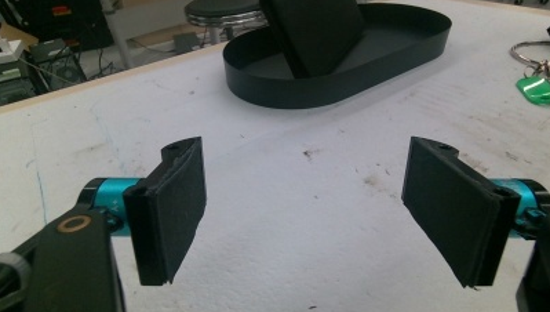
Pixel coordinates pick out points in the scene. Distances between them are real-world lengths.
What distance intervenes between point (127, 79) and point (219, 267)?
0.945 feet

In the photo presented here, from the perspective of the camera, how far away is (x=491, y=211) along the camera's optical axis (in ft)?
0.222

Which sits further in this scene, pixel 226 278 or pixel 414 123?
pixel 414 123

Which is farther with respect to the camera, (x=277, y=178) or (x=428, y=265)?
(x=277, y=178)

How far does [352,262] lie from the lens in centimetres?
15.8

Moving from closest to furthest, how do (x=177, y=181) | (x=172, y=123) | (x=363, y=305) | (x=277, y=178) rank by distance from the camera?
(x=177, y=181) < (x=363, y=305) < (x=277, y=178) < (x=172, y=123)

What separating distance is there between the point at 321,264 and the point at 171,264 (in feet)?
0.332

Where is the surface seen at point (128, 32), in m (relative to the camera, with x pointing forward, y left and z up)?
(1.633, 0.800, 0.677)

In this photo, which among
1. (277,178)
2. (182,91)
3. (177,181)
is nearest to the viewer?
(177,181)

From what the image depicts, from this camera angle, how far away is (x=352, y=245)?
6.55 inches

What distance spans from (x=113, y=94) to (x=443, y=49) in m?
0.380

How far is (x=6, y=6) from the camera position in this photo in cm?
209.5

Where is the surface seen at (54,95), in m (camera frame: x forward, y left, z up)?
(0.343, 0.253, 0.069)

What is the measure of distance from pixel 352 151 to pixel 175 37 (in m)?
2.311

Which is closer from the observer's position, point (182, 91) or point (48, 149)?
point (48, 149)

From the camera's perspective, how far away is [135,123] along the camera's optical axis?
0.916 feet

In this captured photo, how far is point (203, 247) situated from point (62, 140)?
18.8 cm

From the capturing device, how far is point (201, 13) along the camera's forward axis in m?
1.045

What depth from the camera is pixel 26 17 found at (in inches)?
81.79

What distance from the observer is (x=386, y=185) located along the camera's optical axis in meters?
0.199

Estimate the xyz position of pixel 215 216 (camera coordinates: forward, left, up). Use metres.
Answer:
(0.189, 0.037, -0.038)

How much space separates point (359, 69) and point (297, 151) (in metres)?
0.107

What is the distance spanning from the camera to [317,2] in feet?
1.038
